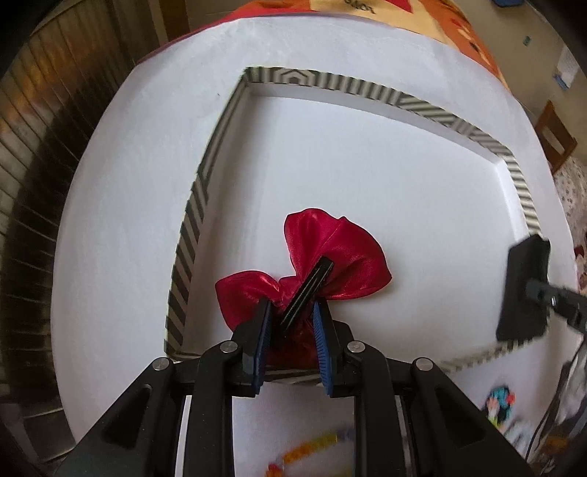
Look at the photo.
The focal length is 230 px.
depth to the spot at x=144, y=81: 18 cm
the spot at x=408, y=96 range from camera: 15 cm
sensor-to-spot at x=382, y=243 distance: 15 cm
